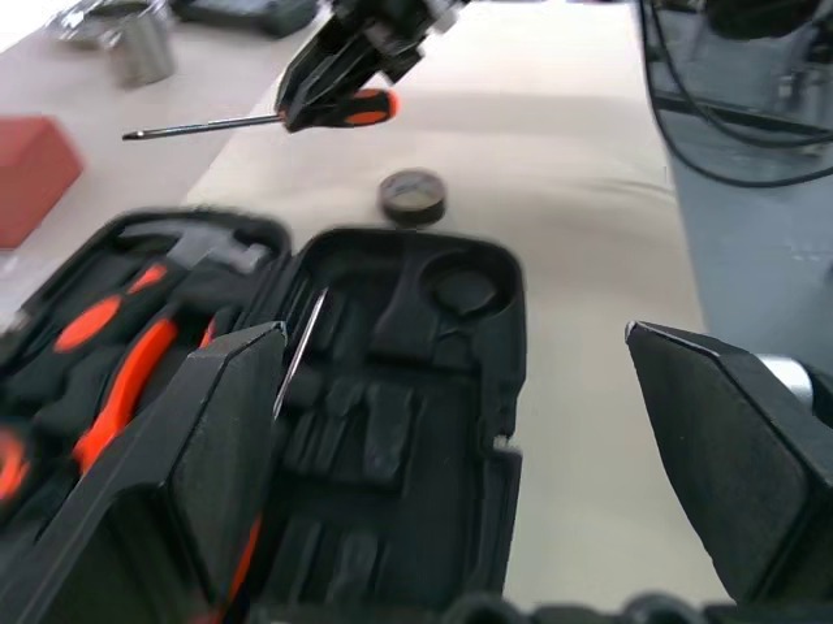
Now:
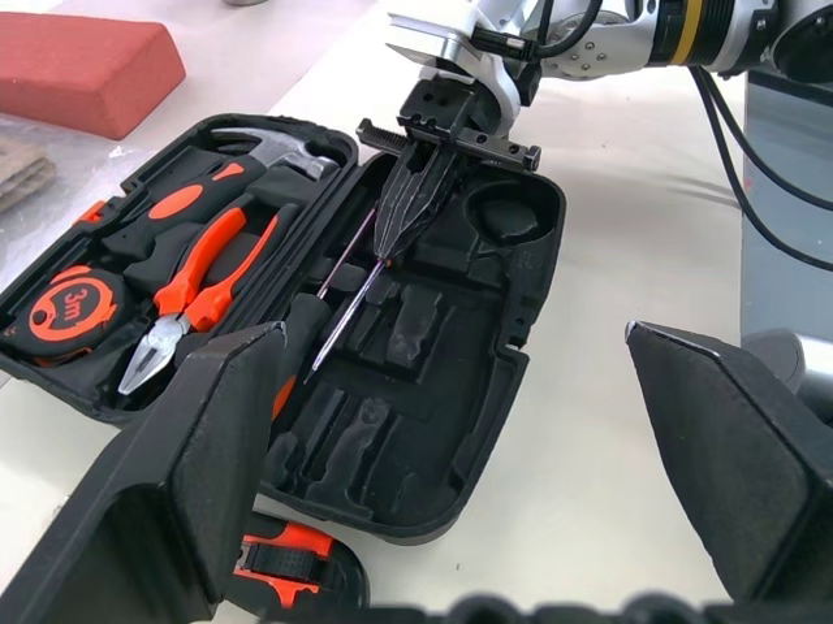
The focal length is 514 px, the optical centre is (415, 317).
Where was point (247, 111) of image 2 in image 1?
[160, 202]
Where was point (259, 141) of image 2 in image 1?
[179, 236]
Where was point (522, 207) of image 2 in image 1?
[477, 276]
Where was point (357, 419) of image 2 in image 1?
[342, 564]
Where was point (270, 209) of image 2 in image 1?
[201, 317]
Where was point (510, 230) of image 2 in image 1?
[470, 304]
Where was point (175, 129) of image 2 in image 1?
[78, 230]
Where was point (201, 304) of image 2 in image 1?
hidden
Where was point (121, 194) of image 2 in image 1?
[24, 318]
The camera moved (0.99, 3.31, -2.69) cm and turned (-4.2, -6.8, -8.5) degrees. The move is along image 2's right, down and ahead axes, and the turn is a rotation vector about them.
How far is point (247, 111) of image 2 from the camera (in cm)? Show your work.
In image 1: (160, 202)
Lens distortion: small
Without the rotation = (160, 202) rotated by (4.2, 6.8, 8.5) degrees = (249, 137)
Parallax in y = 137 - 111 = 26 px
Pixels from centre = 137 - 317 = -180 px
Depth = (focal length × move down - pixels from centre × move ahead) / parallax = (514 × 3.31 - (-180) × (-2.69)) / 26 = (1701.34 - 484.2) / 26 = 1217.14 / 26 = 46.8 cm
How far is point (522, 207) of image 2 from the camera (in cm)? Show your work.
In image 1: (477, 276)
Lens distortion: small
Without the rotation = (477, 276) rotated by (4.2, 6.8, 8.5) degrees = (549, 251)
Parallax in y = 251 - 207 = 44 px
Pixels from centre = 251 - 317 = -66 px
Depth = (focal length × move down - pixels from centre × move ahead) / parallax = (514 × 3.31 - (-66) × (-2.69)) / 44 = (1701.34 - 177.54) / 44 = 1523.8 / 44 = 34.6 cm
